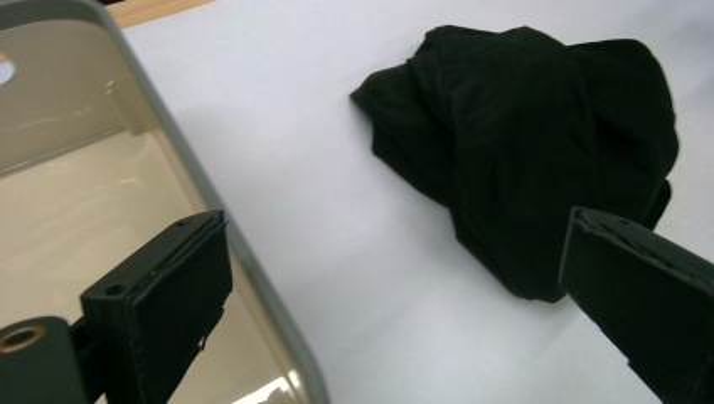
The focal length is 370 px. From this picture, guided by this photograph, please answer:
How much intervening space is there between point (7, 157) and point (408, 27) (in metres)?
0.320

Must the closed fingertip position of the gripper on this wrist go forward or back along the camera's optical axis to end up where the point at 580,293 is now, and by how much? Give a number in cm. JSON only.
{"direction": "back", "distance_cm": 2.9}

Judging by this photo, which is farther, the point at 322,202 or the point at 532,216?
the point at 322,202

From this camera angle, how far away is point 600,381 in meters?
0.175

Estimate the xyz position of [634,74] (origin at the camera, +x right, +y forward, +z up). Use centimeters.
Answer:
(14.3, 18.8, 6.6)

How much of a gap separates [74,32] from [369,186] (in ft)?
0.605

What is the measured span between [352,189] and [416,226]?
0.048m

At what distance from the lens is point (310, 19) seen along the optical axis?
1.142ft

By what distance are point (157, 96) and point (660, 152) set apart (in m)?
0.219

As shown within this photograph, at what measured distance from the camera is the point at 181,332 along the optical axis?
2.76 inches

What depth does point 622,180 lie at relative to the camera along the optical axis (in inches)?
6.27

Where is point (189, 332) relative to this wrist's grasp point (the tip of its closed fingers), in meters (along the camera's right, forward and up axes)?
(-0.043, -0.040, -0.019)

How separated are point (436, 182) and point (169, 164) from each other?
6.83 inches

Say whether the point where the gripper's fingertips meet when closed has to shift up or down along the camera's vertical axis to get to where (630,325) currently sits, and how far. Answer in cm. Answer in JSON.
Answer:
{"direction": "down", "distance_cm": 1.7}

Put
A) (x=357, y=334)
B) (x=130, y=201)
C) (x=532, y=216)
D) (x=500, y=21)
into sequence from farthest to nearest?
(x=500, y=21) > (x=130, y=201) > (x=357, y=334) > (x=532, y=216)

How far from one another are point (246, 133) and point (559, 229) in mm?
206

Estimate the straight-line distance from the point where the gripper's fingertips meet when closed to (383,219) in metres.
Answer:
0.111

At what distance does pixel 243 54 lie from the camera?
0.315 meters

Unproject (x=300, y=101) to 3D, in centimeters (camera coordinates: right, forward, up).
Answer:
(-4.4, 28.2, 7.8)

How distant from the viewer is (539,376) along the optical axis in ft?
0.577

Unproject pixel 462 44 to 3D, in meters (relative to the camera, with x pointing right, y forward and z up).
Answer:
(0.074, 0.258, 0.112)

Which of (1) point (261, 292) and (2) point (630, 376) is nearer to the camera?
(1) point (261, 292)

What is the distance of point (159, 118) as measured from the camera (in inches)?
5.68

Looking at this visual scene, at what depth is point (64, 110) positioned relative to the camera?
223mm

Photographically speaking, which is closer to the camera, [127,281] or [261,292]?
[127,281]

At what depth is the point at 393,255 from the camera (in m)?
0.211

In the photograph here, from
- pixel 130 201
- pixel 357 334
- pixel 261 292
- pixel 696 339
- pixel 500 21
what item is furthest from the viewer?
pixel 500 21
